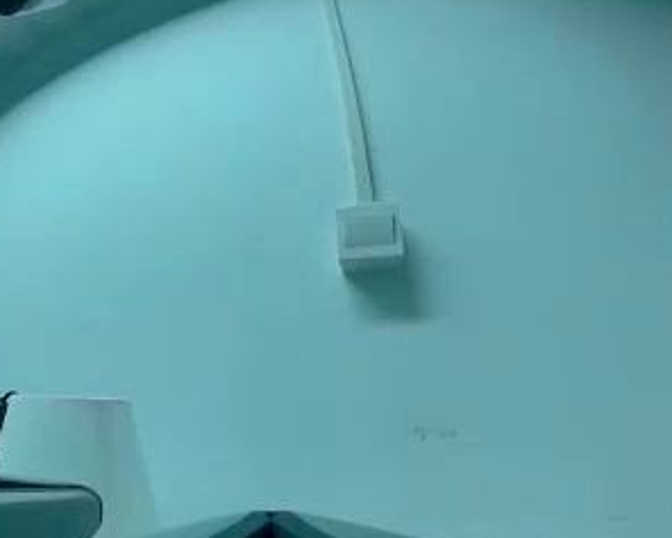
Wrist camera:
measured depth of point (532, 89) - 23 inches
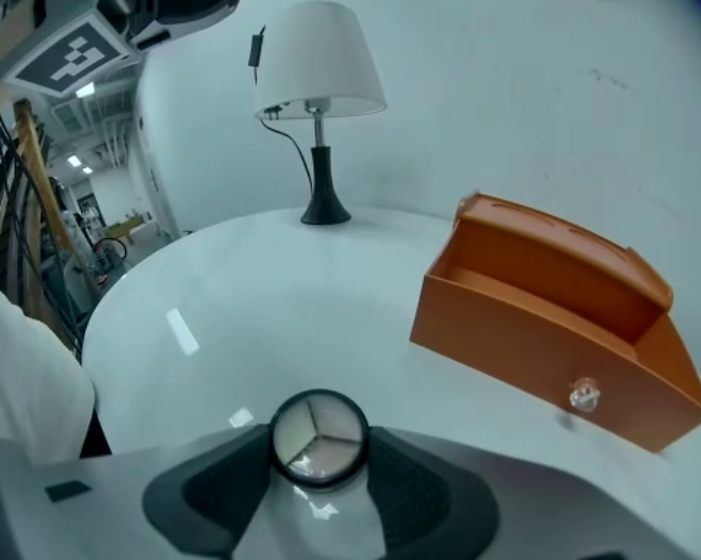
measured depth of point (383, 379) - 5 inches
